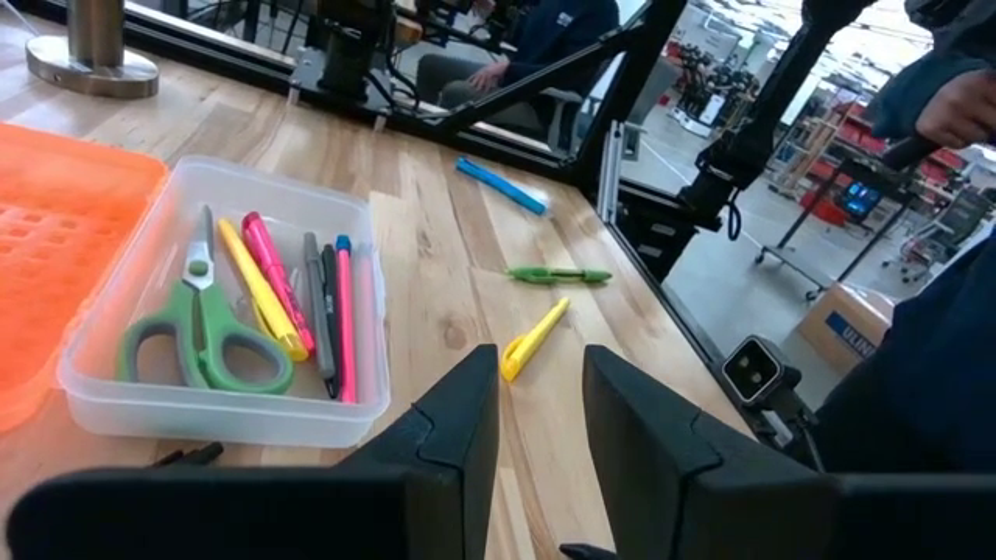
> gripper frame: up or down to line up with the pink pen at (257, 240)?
down
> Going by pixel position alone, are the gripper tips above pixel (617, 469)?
Yes
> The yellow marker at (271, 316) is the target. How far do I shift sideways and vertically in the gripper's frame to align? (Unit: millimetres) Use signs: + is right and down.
[-143, 60]
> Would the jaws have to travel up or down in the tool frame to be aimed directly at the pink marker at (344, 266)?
down
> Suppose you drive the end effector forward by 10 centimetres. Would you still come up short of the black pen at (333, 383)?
Yes
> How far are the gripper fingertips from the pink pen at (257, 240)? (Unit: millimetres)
293
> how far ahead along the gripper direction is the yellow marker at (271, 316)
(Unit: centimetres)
16.8
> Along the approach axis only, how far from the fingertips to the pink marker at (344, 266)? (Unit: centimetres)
24.6
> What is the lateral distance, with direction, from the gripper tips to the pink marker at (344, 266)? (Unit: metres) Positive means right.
-0.123
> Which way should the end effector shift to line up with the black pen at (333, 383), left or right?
left
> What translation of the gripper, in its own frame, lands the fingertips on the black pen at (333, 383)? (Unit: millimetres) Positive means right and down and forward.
[-102, 89, 143]
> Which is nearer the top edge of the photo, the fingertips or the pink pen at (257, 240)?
The pink pen at (257, 240)
